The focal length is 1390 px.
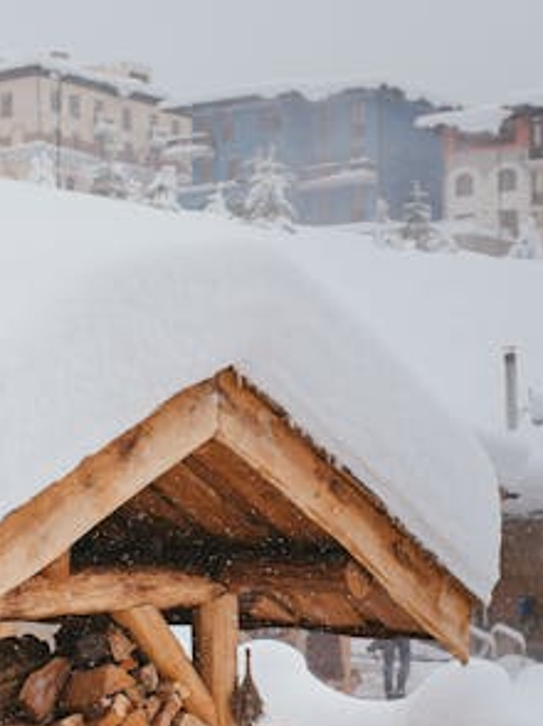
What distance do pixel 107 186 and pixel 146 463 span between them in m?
37.8

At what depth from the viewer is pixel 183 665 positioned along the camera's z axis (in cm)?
561

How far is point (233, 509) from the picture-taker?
558 cm

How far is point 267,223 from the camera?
42.5m

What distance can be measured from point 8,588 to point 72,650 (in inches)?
65.6

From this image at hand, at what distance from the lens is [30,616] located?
195 inches

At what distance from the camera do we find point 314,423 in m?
4.78

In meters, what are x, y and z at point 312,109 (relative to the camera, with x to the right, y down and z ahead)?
(1.53, -9.61, 54.33)

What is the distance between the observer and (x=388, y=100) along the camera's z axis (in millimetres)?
54259

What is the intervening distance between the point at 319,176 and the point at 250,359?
163 feet

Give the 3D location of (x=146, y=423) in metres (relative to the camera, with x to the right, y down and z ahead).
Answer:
(-0.39, 0.19, 4.38)

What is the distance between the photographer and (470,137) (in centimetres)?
5576

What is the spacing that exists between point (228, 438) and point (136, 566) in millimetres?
1038

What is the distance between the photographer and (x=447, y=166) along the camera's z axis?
56.7 meters

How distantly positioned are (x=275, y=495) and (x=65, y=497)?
1.23m

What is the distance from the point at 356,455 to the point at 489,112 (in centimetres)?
5122

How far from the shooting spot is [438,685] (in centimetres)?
749

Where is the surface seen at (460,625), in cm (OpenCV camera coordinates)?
(76, 106, 556)
